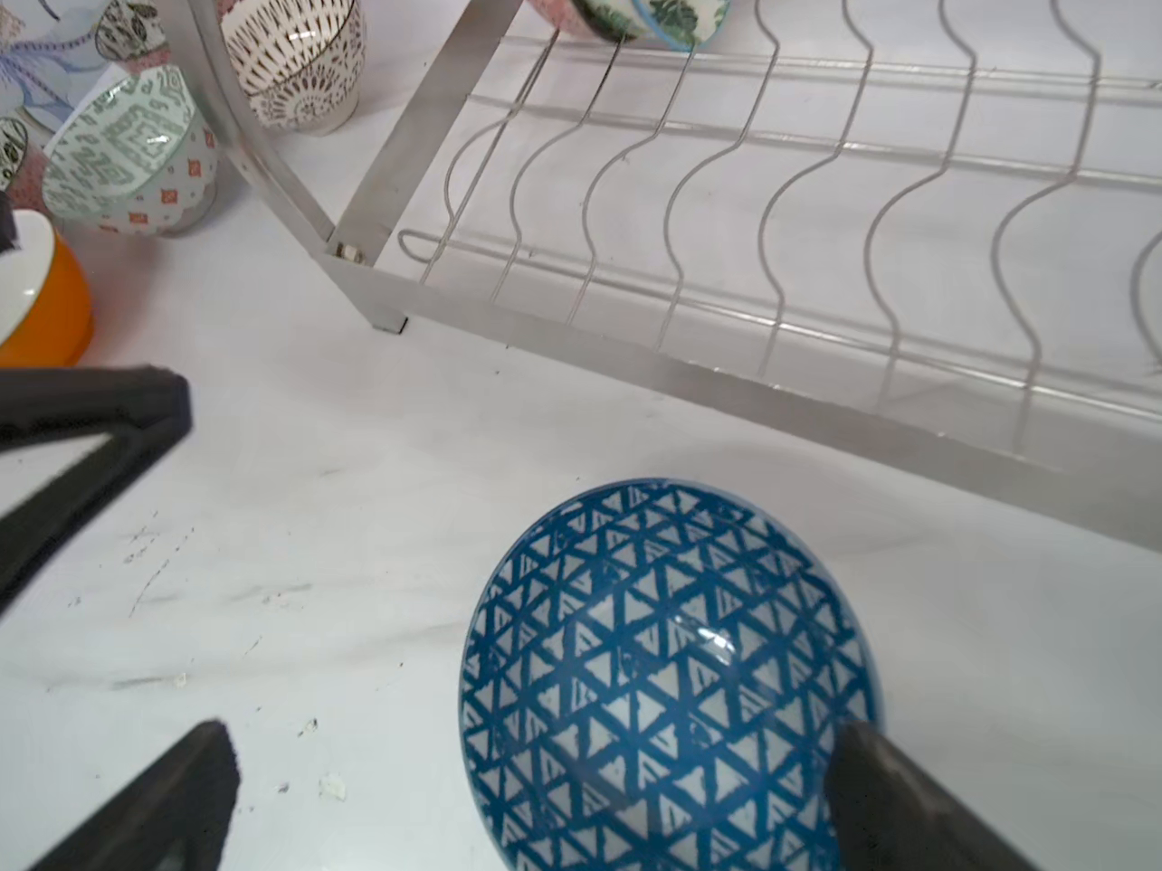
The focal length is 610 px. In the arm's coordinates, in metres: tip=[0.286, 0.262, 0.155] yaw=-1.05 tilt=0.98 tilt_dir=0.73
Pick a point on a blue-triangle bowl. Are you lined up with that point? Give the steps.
Blue-triangle bowl: at (658, 721)
Going straight down, the gripper lands at: (635, 747)
Error right in the image: about 0.008 m
Error up in the image: about 0.008 m
Image right, in the arm's axes = (cos(yaw), sin(yaw)) = (cos(-1.05), sin(-1.05)) = (0.498, -0.867)
Image up, in the arm's axes = (-sin(yaw), cos(yaw)) = (0.867, 0.498)
Move = error right * image right + error up * image up = 0.008 * (0.498, -0.867) + 0.008 * (0.867, 0.498) = (0.011, -0.003) m
Target = tip + move = (0.286, 0.262) + (0.011, -0.003) = (0.297, 0.259) m
Distance to move = sqrt(0.011^2 + (-0.003)^2) = 0.011 m
Lined up (within 0.02 m)? 0.011 < 0.02, so yes
